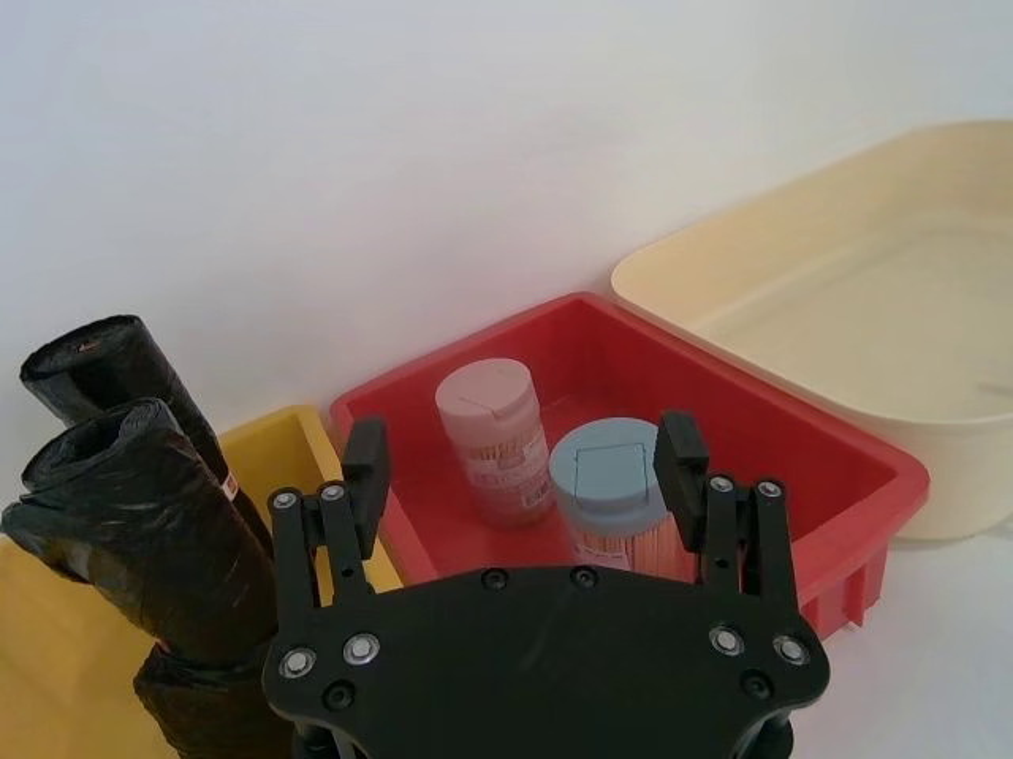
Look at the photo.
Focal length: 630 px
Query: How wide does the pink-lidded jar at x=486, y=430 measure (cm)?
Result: 4.6 centimetres wide.
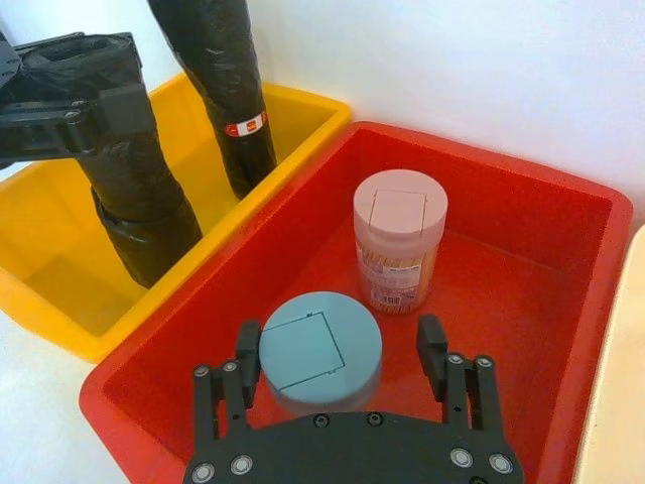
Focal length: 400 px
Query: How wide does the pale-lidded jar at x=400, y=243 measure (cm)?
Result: 4.6 centimetres wide.
